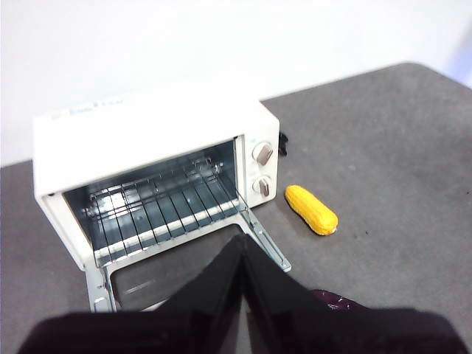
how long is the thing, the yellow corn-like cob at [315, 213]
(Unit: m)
0.127 m.
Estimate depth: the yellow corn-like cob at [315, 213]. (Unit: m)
0.600 m.
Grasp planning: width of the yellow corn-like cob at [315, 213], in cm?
4.4 cm.
